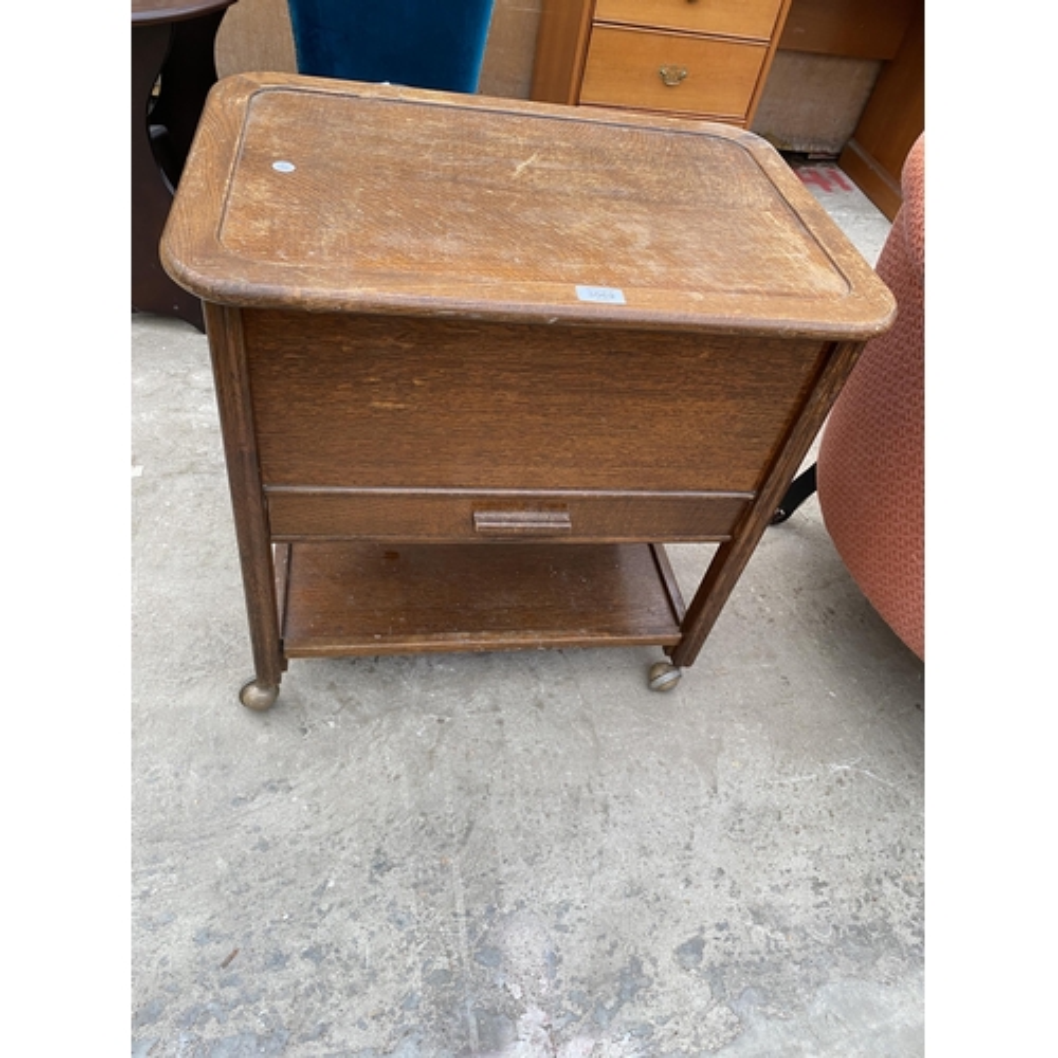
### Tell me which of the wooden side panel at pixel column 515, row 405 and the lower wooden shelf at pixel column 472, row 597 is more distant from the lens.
lower wooden shelf

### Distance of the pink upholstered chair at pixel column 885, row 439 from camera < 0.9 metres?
Nope.

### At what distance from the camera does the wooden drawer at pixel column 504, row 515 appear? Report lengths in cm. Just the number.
105.8

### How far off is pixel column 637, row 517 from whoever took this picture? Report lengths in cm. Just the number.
109.9

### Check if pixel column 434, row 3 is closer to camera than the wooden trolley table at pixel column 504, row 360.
Nope.

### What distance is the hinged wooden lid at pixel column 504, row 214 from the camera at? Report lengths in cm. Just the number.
98.7

